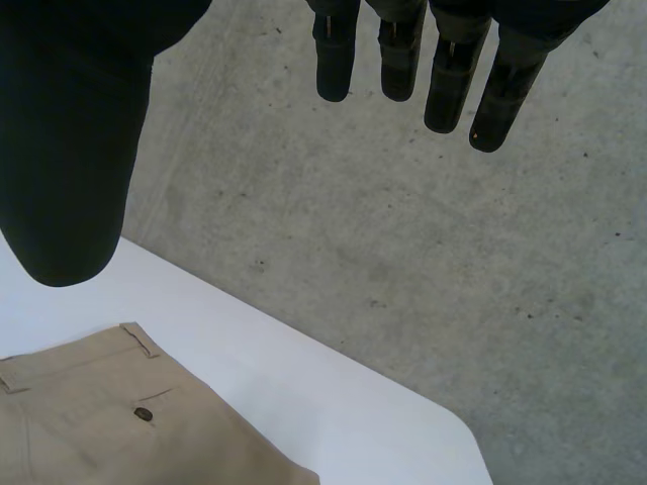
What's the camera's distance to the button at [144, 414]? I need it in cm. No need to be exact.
35
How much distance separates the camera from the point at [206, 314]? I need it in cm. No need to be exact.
60
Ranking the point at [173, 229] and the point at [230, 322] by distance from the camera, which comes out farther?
point at [173, 229]
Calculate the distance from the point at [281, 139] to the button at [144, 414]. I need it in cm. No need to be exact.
45
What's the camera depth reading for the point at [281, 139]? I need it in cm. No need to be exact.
65
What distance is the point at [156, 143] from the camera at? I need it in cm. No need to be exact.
68
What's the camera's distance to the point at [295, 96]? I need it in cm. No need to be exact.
64
